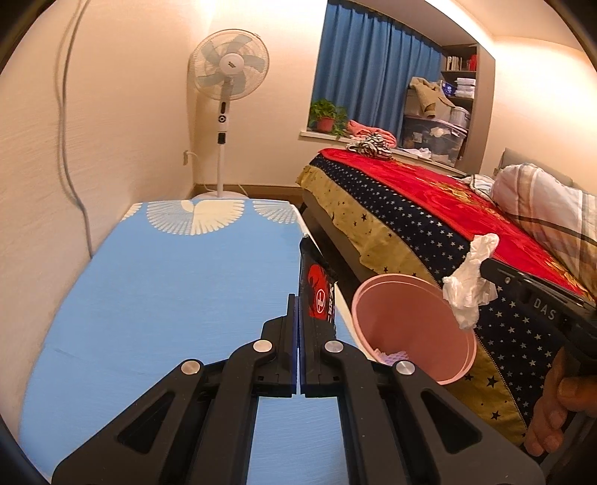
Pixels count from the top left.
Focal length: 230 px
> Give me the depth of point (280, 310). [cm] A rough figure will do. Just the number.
32
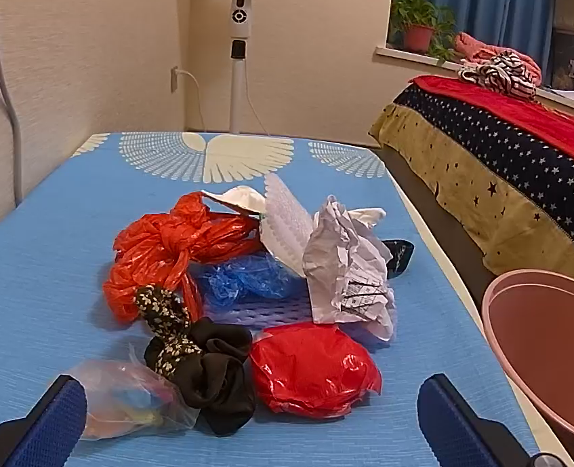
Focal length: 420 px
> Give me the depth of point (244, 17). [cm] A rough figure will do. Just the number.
127
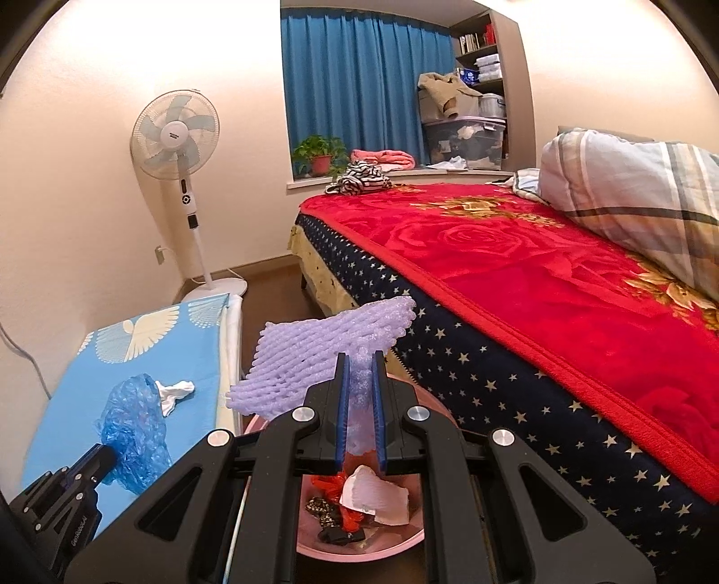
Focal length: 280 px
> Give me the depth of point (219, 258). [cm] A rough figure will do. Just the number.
148
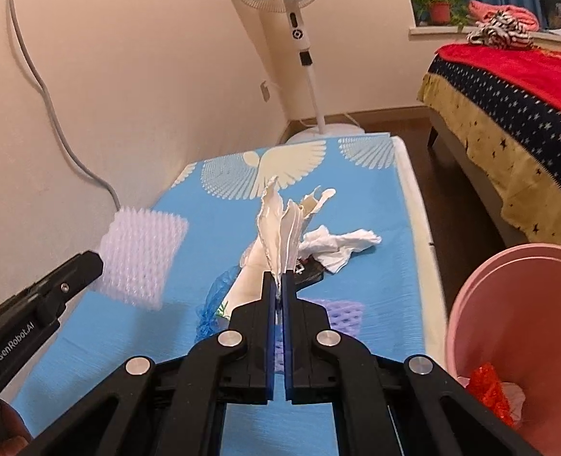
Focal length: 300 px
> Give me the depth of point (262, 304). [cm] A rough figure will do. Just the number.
10
